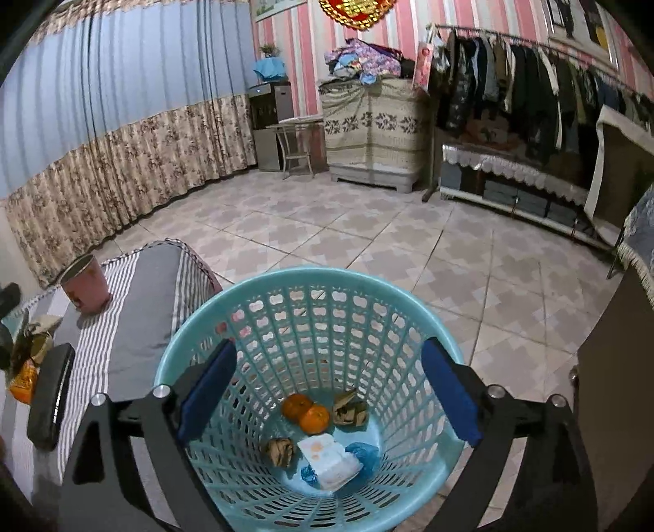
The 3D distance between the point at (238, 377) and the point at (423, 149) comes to 6.3 ft.
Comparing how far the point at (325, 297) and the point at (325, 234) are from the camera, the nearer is the point at (325, 297).
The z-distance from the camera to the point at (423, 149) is 5.4 ft.
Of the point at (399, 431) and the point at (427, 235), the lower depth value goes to the point at (399, 431).
